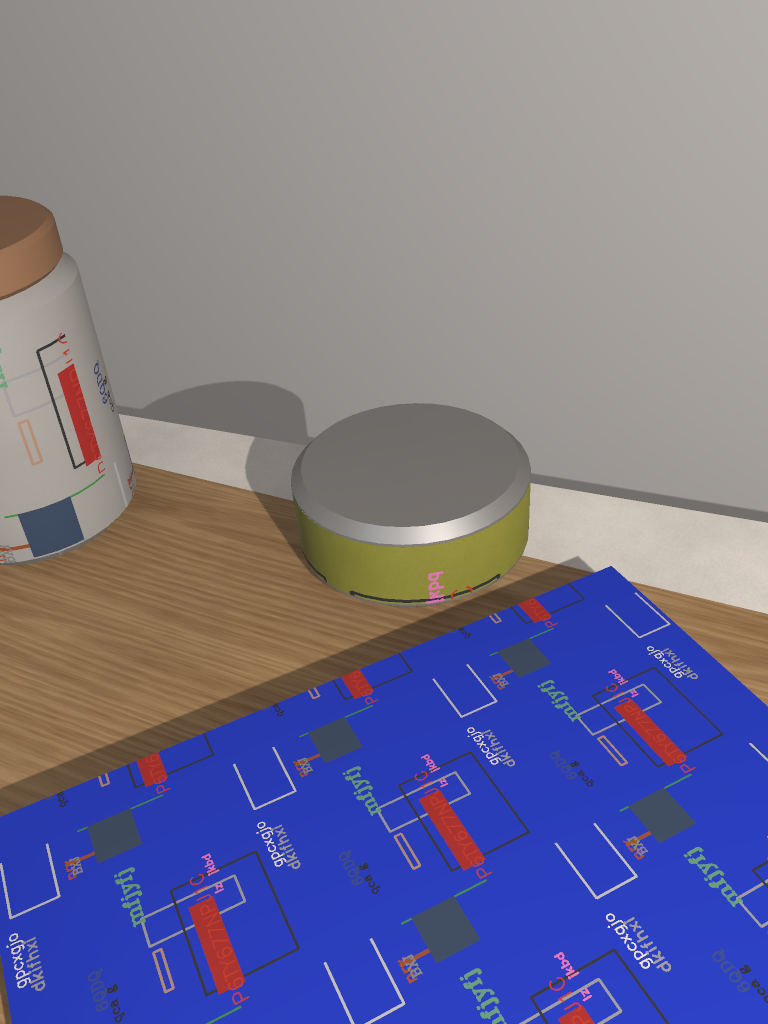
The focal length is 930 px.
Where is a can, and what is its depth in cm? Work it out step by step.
Pixel: (412, 504)
Opposite edges: (294, 505), (529, 505)
Apparent size = 529 − 294 = 235 px
Actual size ≈ 8.0 cm
Distance = focal length × actual size / apparent size = 930 × 8.0 / 235 = 31.7 cm
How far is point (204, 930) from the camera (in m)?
0.22
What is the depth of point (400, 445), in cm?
33.6
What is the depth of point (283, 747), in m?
0.26
